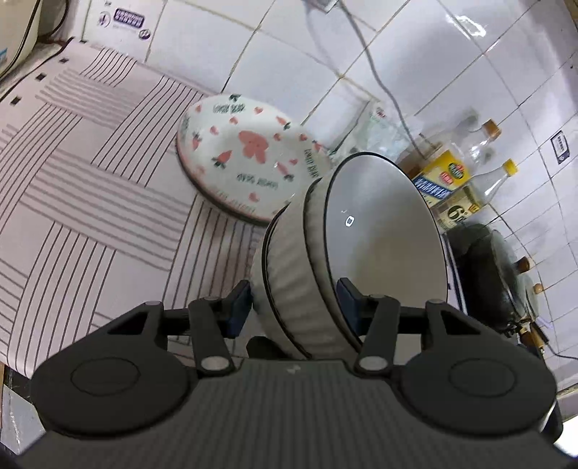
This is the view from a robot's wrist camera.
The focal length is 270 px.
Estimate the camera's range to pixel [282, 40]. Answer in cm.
33.5

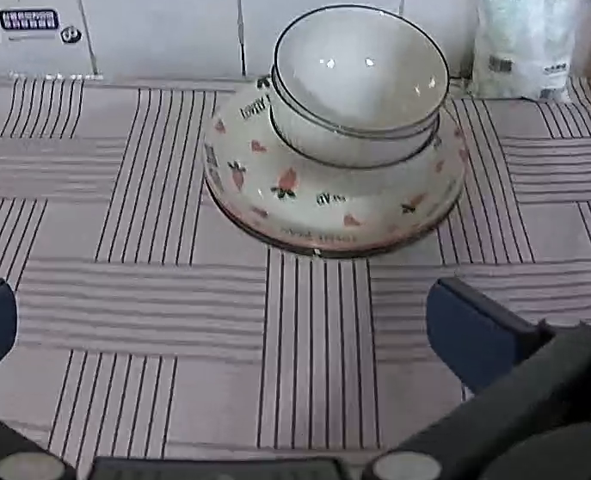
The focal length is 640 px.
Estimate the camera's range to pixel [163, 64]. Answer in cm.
61.4

